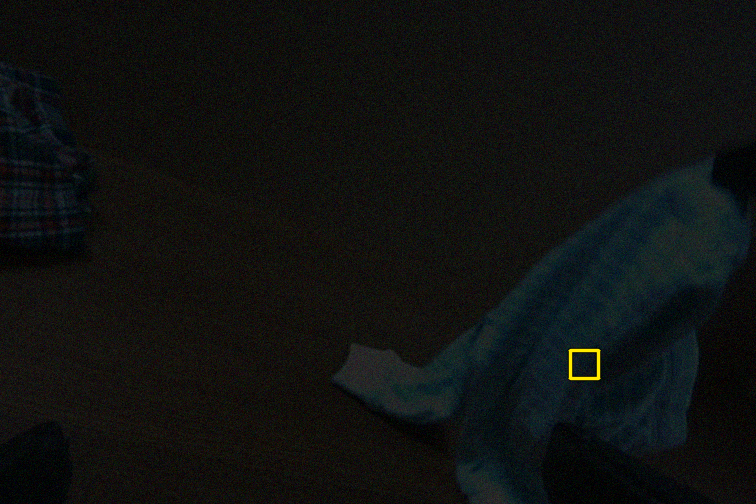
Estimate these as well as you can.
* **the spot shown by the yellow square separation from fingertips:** 225 mm
